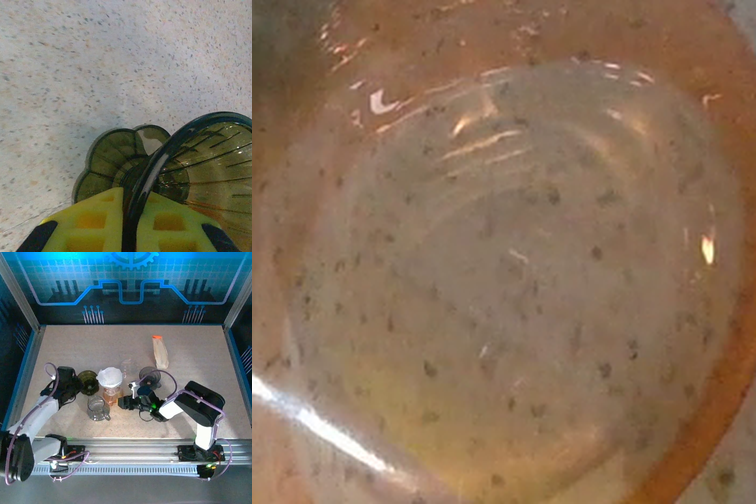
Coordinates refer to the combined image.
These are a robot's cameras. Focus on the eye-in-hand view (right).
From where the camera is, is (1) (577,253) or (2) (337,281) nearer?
(1) (577,253)

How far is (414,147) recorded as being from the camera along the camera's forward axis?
0.152 meters

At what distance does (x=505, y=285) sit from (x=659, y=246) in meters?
0.025

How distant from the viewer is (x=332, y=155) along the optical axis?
16.3 cm

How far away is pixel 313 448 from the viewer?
13.7 cm

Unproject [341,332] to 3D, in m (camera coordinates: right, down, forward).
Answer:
(-0.029, 0.014, 0.145)

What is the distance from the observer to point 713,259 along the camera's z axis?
0.381ft

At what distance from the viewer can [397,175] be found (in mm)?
152

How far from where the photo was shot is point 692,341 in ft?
0.370

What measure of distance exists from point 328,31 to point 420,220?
51 mm

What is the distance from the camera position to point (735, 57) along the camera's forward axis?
127mm

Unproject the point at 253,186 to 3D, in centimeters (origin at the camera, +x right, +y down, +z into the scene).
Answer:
(-5.2, -1.4, 16.9)

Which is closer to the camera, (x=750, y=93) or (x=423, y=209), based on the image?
(x=750, y=93)

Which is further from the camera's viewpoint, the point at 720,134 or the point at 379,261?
the point at 379,261

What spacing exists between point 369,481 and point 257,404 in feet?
0.101

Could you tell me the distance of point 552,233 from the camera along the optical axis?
0.132 meters

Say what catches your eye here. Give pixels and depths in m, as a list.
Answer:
- amber server (518, 332): 0.128 m
